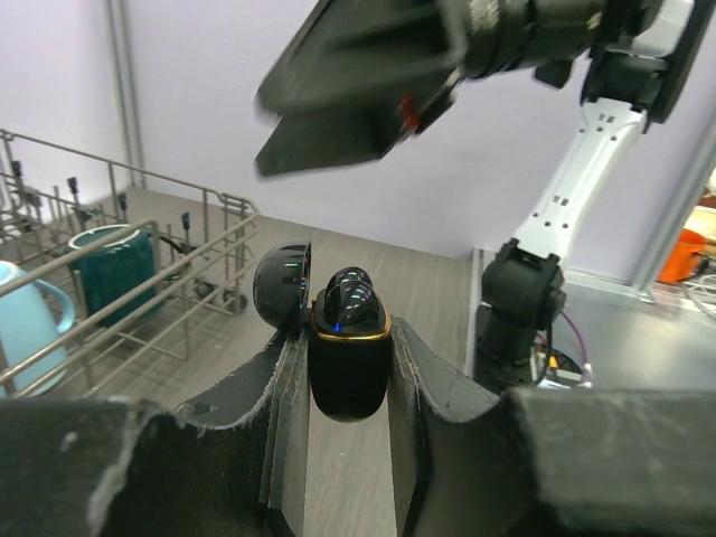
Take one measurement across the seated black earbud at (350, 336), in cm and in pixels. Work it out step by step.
Physical size ≈ 4.5 cm
Edges: (350, 269), (350, 421)
Size in pixels = 421 − 269 = 152 px
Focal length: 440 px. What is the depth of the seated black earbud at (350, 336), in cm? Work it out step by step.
Distance from the camera = focal length × physical size ÷ size in pixels = 440 × 4.5 ÷ 152 = 13.0 cm
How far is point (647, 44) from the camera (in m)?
0.409
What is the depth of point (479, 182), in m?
0.769
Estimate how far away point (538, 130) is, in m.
0.710
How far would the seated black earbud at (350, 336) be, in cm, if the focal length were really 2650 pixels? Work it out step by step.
Distance from the camera = focal length × physical size ÷ size in pixels = 2650 × 4.5 ÷ 152 = 78.5 cm
